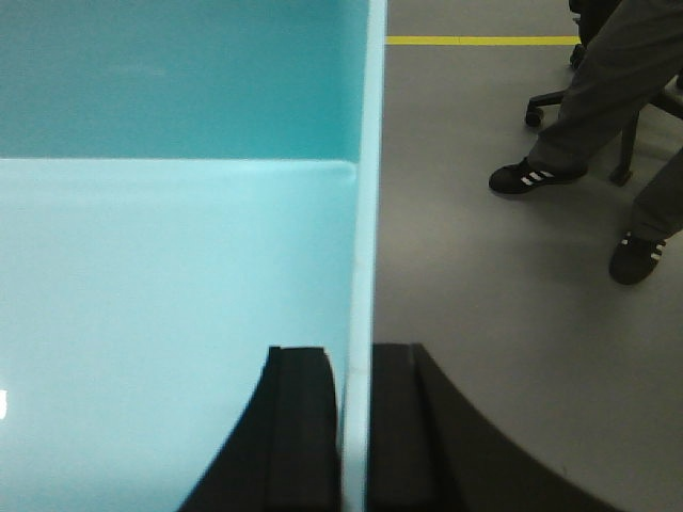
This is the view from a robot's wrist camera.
measured depth of the spot at pixel (521, 49) (metres): 2.05
the spot at pixel (596, 170) depth (metres): 1.65
camera range to the spot at pixel (471, 134) (metres): 1.73
camera range to the spot at pixel (463, 120) (metres): 1.79
dist the spot at pixel (463, 120) to the spot at pixel (471, 134) (metres): 0.09
